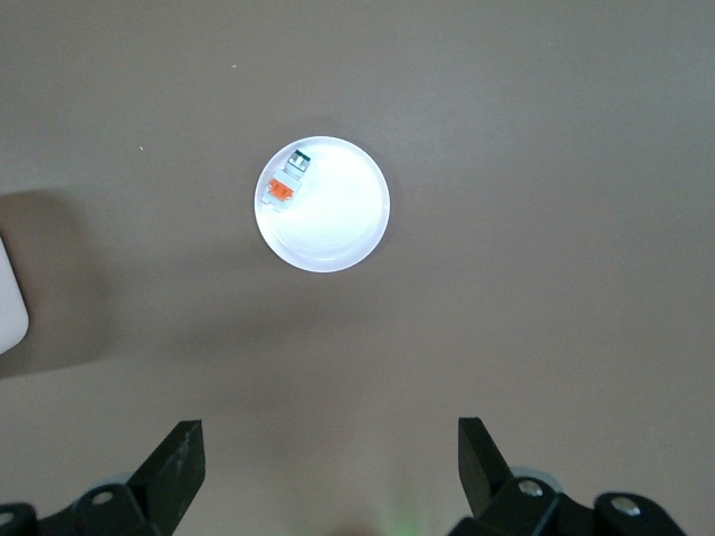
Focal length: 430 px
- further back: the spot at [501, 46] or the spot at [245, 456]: the spot at [245, 456]
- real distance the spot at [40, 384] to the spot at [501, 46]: 0.82 m
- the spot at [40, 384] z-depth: 0.64 m
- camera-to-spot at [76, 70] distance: 0.56 m
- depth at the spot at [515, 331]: 0.66 m
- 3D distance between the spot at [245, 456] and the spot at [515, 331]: 0.46 m
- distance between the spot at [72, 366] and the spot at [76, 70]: 0.42 m
